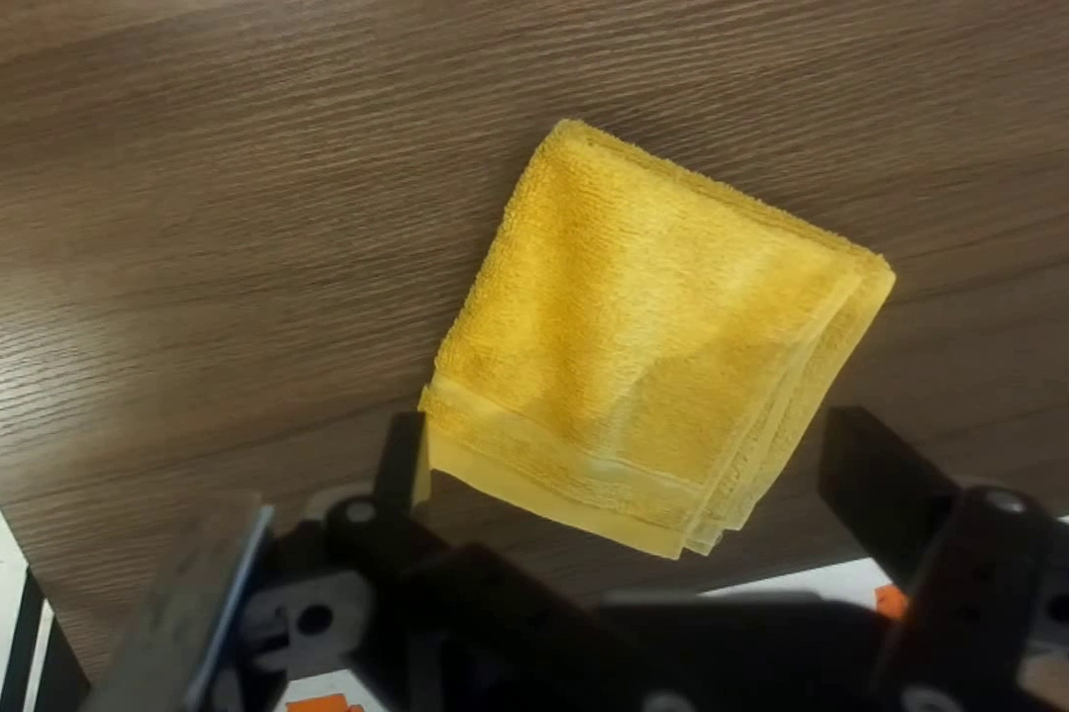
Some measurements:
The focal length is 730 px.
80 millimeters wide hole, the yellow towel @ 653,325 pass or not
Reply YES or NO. NO.
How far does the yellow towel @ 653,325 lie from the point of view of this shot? 33.8 centimeters.
